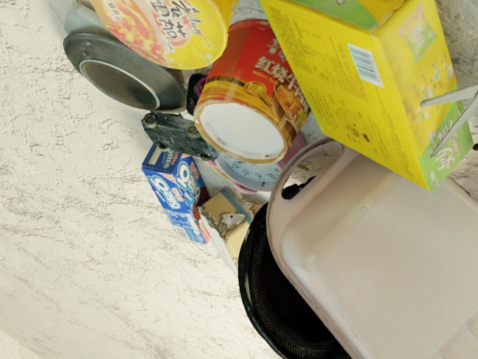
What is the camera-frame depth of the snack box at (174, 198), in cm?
105.2
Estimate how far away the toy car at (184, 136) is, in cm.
85.8
